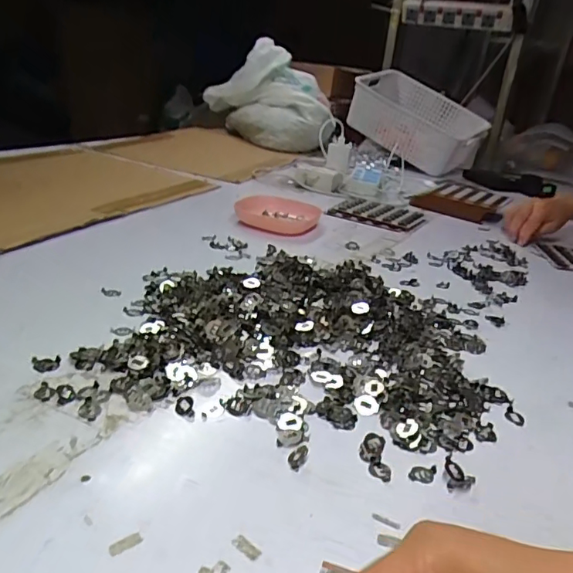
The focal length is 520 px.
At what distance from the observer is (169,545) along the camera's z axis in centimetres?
30.4

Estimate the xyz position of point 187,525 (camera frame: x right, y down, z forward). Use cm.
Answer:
(-6.1, 14.7, 31.8)

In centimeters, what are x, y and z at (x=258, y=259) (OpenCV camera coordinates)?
(-4.0, -3.9, 72.8)

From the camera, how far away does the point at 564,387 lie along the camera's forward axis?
50.6 centimetres

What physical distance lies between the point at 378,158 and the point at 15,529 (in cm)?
138.0

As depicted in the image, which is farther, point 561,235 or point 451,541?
point 561,235

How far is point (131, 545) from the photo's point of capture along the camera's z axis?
0.302 meters

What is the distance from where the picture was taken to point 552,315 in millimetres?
663

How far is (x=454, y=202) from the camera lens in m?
1.069

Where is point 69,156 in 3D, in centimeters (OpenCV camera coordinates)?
(-50.3, -30.2, 120.1)

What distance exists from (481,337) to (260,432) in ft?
0.997

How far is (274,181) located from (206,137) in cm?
53.9

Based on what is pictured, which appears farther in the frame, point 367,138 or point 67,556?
point 367,138

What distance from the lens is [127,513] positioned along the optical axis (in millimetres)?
321

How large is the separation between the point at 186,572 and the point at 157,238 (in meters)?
0.534

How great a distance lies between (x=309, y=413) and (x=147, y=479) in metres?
0.138

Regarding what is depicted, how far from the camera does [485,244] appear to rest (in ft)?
2.963

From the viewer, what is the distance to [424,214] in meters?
1.033

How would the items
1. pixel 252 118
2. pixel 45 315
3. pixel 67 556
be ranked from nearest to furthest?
pixel 67 556 → pixel 45 315 → pixel 252 118

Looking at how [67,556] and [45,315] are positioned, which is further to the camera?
[45,315]

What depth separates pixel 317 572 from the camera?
0.296 metres

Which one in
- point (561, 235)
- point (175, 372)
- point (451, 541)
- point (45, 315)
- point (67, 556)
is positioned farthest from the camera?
point (561, 235)

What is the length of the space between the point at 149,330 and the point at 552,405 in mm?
390
